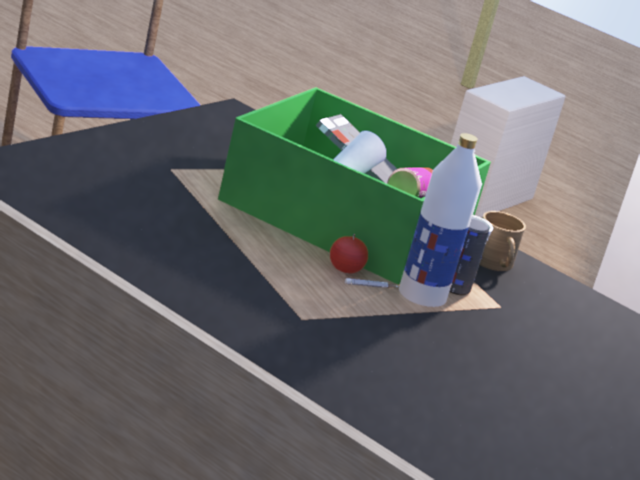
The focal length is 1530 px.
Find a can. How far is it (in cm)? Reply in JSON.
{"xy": [470, 258], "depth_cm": 273.7}
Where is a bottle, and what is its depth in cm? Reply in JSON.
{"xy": [442, 226], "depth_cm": 263.8}
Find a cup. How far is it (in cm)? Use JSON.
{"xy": [363, 152], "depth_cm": 280.9}
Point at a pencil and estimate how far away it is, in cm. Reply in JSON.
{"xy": [369, 283], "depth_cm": 271.7}
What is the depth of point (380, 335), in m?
2.571
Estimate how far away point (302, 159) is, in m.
2.783
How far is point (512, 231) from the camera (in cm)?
287.4
